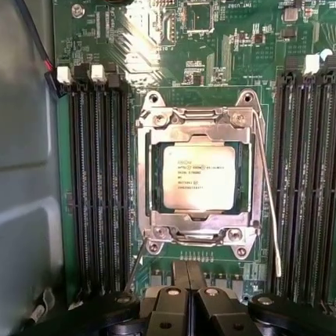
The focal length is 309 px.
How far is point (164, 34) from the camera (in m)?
0.18
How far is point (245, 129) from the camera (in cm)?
18.0
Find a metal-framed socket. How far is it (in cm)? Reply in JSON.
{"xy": [197, 122], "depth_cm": 18.3}
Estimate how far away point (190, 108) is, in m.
0.18
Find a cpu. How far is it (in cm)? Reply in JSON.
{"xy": [199, 176], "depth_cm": 18.6}
